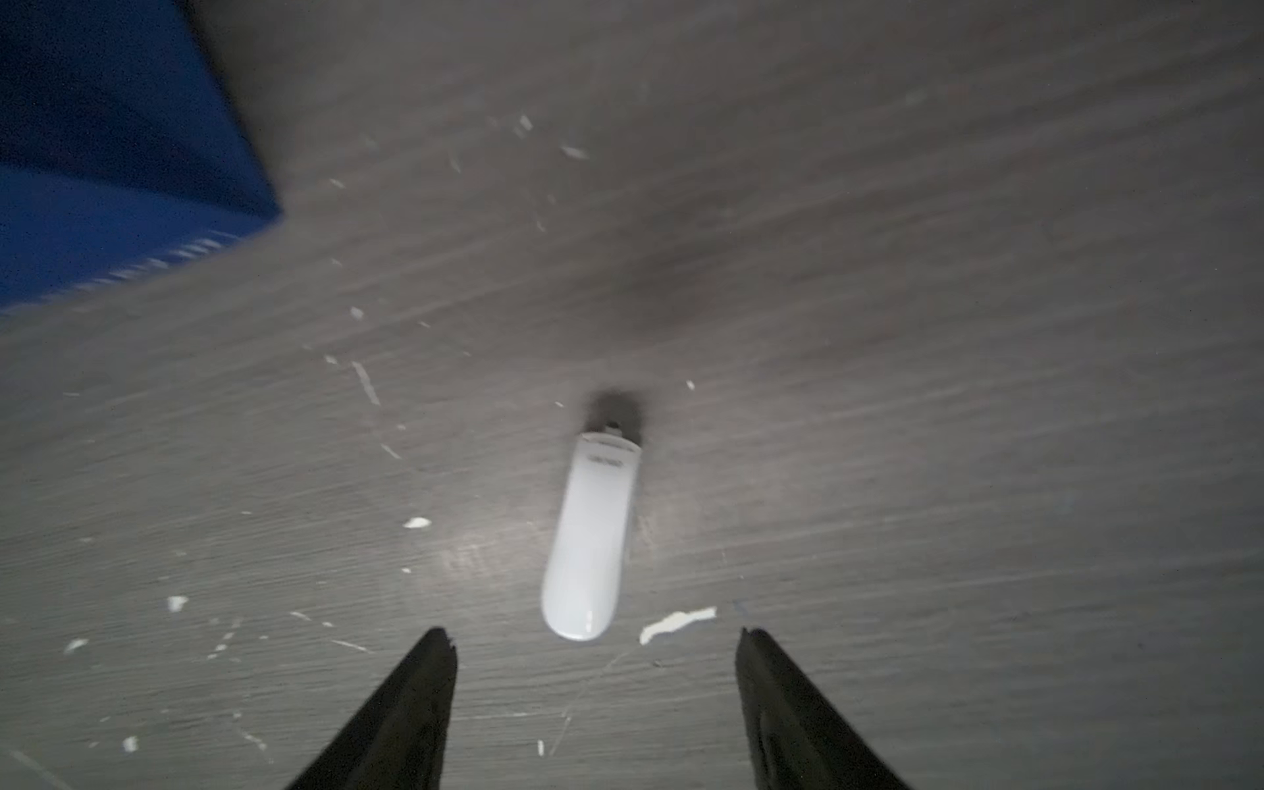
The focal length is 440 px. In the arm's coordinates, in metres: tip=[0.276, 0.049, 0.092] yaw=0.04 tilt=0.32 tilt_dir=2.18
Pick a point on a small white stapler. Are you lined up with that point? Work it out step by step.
Small white stapler: pixel (591, 538)
Where the gripper would land: (646, 502)
Error right in the image ≈ -0.014 m
Error up in the image ≈ 0.001 m
Image right, in the arm's axes = (cos(yaw), sin(yaw)) = (cos(0.04), sin(0.04)) = (0.999, 0.040)
Image up, in the arm's axes = (-sin(yaw), cos(yaw)) = (-0.040, 0.999)
Move = error right × image right + error up × image up = -0.014 × (0.999, 0.040) + 0.001 × (-0.040, 0.999) = (-0.014, 0.000) m
Target = tip + move = (0.276, 0.049) + (-0.014, 0.000) = (0.262, 0.049) m
Distance to move = √((-0.014)² + 0.000²) = 0.014 m
Lined up (within 0.02 m)? 0.014 < 0.02, so yes
